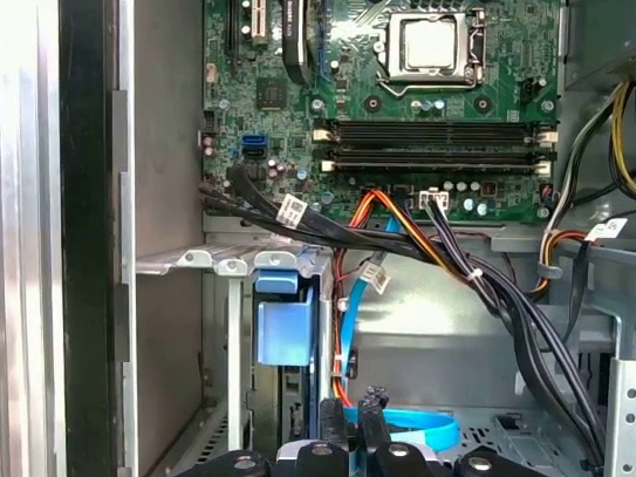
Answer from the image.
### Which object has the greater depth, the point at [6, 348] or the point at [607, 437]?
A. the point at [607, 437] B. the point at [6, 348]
B. the point at [6, 348]

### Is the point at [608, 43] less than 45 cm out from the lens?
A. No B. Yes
B. Yes

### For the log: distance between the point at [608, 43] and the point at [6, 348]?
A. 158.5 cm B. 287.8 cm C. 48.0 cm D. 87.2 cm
C. 48.0 cm

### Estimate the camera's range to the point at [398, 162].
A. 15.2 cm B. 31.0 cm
B. 31.0 cm

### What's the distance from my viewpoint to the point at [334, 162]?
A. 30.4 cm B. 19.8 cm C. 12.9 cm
A. 30.4 cm

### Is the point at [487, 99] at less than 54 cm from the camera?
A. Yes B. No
A. Yes

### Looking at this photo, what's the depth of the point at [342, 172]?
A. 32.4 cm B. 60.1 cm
A. 32.4 cm

